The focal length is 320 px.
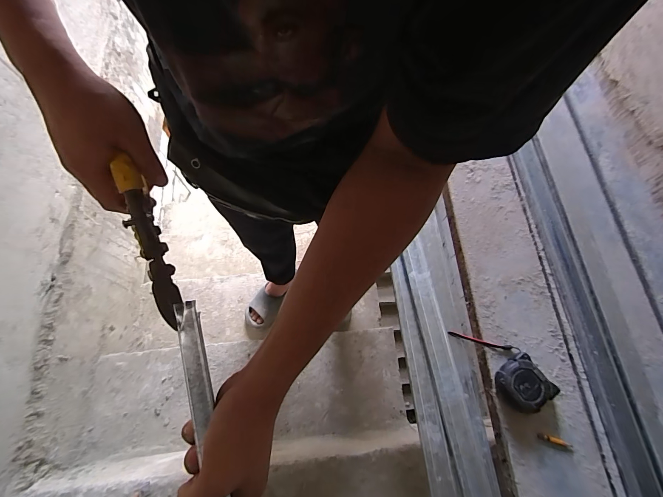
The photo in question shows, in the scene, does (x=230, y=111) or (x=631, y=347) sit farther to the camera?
(x=631, y=347)

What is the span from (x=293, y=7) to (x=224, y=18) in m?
0.06

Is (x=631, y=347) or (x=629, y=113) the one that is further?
(x=629, y=113)

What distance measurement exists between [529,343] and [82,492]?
1.00 m

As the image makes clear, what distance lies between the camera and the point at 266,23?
221 mm

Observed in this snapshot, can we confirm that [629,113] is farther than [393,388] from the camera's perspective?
Yes

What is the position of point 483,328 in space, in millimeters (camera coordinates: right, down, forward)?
(296, 158, 604)

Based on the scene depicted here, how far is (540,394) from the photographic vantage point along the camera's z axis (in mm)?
519

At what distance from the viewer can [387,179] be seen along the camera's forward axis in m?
0.28

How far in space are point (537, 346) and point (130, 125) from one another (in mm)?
719

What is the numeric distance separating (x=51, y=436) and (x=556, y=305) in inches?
47.66

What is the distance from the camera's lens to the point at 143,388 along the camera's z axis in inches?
37.61

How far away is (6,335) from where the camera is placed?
28.60 inches

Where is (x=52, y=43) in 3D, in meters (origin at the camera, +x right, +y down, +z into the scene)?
(-0.234, -0.172, 0.275)

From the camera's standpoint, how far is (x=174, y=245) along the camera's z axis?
148.8 centimetres

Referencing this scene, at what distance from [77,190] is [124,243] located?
25.7 centimetres

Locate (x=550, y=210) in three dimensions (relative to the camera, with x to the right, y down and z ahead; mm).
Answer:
(490, -85, 697)

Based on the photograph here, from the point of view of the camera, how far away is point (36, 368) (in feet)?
2.56

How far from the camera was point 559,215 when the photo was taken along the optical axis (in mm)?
685

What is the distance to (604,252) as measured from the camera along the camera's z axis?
67.0 cm

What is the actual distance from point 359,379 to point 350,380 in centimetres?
4.7

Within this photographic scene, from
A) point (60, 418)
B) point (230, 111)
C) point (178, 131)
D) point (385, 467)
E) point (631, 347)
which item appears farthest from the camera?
point (60, 418)

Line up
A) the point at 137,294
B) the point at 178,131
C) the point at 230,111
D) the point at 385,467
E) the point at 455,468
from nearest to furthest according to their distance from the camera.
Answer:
the point at 230,111 < the point at 178,131 < the point at 455,468 < the point at 385,467 < the point at 137,294
